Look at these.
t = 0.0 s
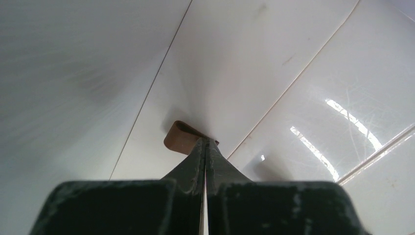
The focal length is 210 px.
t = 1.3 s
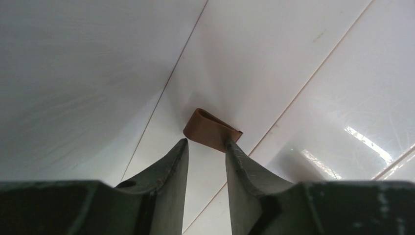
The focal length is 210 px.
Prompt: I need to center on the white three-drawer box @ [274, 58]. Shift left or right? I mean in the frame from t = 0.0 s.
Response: right

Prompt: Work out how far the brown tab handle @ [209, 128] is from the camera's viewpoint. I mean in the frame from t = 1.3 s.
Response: 143 millimetres

